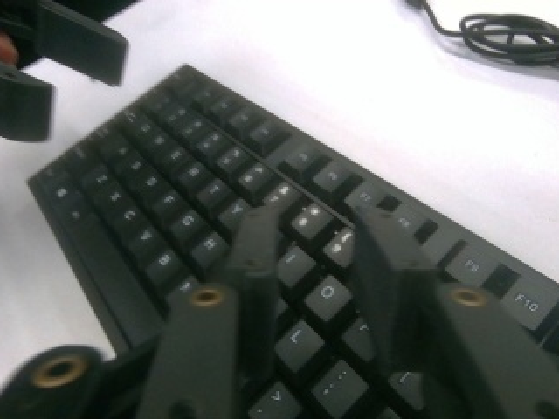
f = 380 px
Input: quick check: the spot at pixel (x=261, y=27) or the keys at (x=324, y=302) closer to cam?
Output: The keys at (x=324, y=302).
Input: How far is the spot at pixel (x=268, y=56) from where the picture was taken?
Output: Approximately 26.9 cm.
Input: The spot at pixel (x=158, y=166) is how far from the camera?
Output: Approximately 20.2 cm.
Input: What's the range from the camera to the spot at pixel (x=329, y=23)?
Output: Approximately 27.7 cm.
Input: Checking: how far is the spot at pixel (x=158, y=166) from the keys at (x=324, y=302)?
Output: Approximately 12.0 cm.
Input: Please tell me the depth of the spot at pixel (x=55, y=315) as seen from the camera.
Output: Approximately 18.4 cm.
